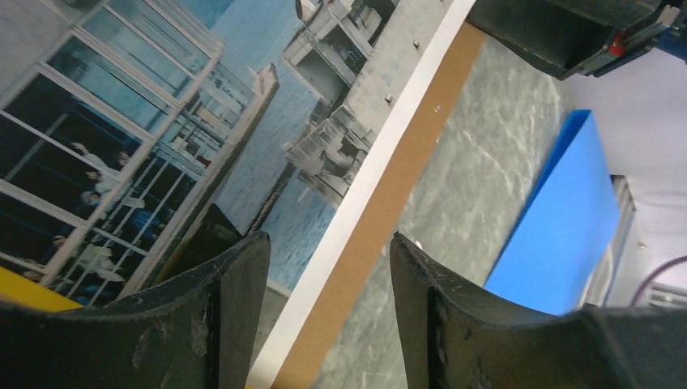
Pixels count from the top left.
1. In gripper-forward terms, how far away is the pane at (77, 61) from the tips?
1. 4.0 cm 2. 2.4 cm
2
2. How far apart sideways are the gripper tips and the pane at (77, 61), and in what direction?
1. 8.1 cm to the right 2. 8.1 cm to the left
2
3. How far in front of the end effector tip, along its axis, is the blue sheet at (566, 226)?
1. 11.8 cm 2. 6.4 cm
1
4. What's the sideways correction so the jaws line up with the blue sheet?
1. 23.0 cm to the left 2. 23.0 cm to the right
2
